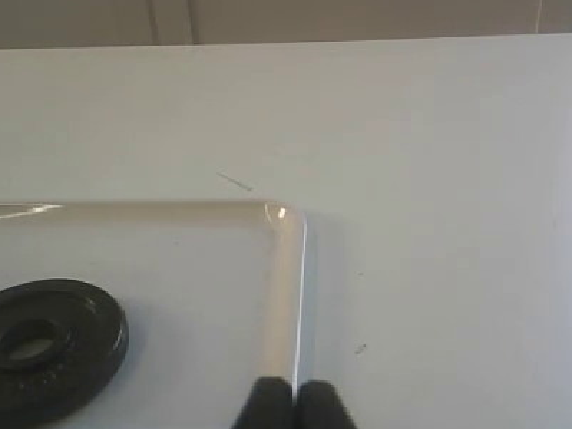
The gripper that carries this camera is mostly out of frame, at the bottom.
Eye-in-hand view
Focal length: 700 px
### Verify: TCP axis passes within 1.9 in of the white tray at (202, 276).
No

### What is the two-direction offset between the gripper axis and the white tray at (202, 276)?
Left 5.1 cm, down 9.5 cm

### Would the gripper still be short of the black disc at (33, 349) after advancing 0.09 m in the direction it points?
Yes

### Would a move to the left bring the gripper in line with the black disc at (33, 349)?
Yes

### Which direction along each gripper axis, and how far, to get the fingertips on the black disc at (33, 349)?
Left 13.2 cm, down 11.0 cm, forward 22.6 cm

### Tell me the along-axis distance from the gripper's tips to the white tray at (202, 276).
28.6 cm

